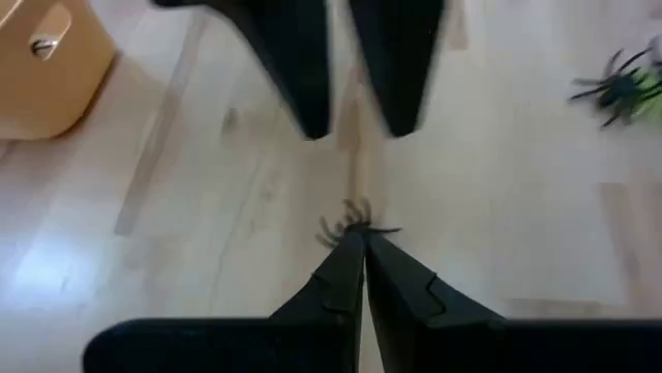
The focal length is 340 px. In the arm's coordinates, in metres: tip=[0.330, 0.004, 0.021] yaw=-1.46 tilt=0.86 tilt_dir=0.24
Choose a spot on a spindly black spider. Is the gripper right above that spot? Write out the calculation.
Spindly black spider: pixel (350, 220)
Where the gripper would land: (370, 271)
Offset right in the picture ≈ -0.008 m
Offset up in the picture ≈ 0.023 m
Picture right, in the arm's axes = (cos(yaw), sin(yaw)) = (cos(-1.46), sin(-1.46)) = (0.111, -0.994)
Picture up, in the arm's axes = (-sin(yaw), cos(yaw)) = (0.994, 0.111)
Move = offset right * picture right + offset up * picture up = -0.008 * (0.111, -0.994) + 0.023 * (0.994, 0.111) = (0.022, 0.011) m
Target = tip + move = (0.330, 0.004) + (0.022, 0.011) = (0.352, 0.015) m
Distance to move = sqrt(0.022^2 + 0.011^2) = 0.025 m
Lined up (within 0.02 m)? 0.025 >= 0.02, so no
